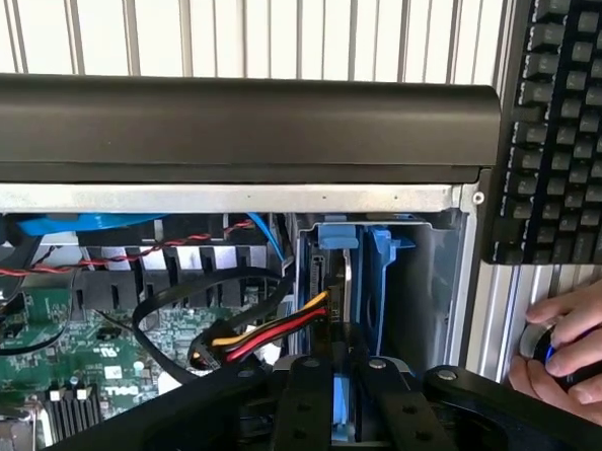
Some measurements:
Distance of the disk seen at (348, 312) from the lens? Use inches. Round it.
Its depth is about 7 inches.
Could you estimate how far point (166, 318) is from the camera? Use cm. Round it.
32 centimeters.
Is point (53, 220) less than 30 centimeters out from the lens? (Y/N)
Y
